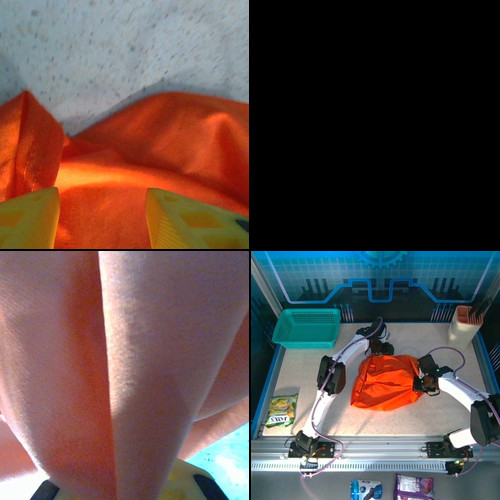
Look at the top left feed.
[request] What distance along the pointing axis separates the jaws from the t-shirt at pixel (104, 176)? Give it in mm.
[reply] 35
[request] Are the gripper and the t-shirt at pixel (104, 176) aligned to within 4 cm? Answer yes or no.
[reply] Yes
